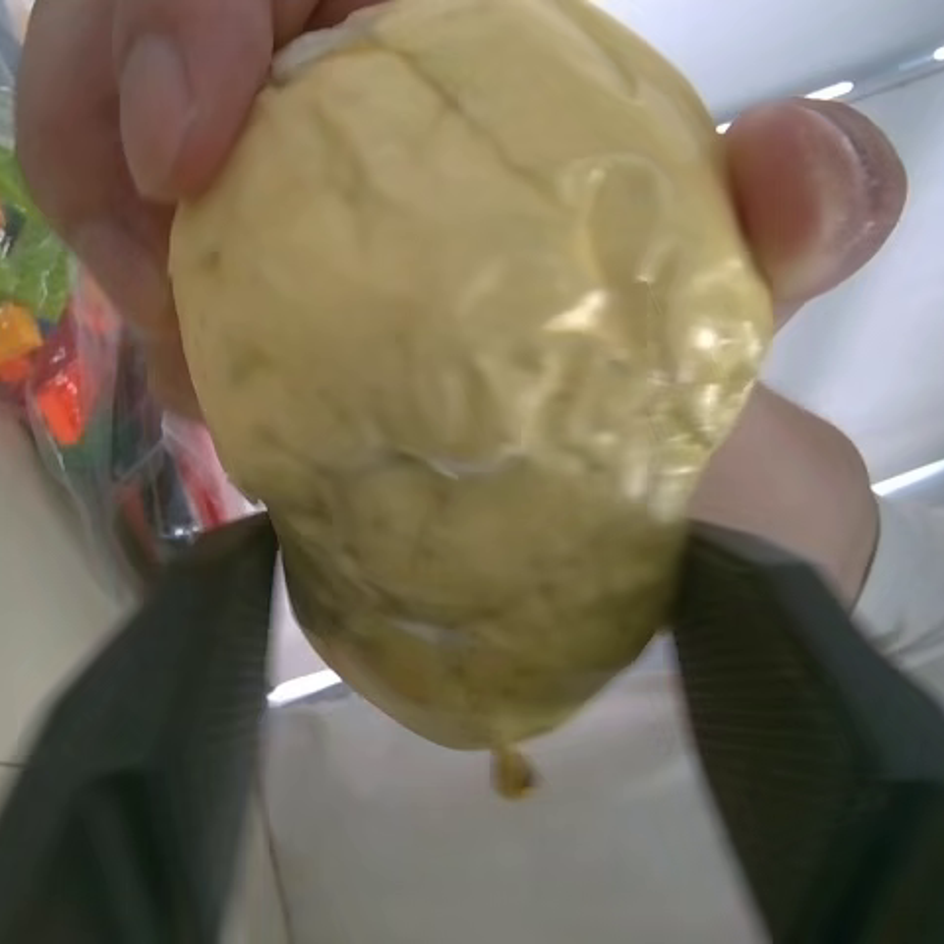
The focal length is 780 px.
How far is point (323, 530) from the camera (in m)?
0.08
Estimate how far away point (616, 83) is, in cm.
7.3
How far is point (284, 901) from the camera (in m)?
0.61
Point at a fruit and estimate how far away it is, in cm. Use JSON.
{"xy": [455, 374], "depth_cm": 6.8}
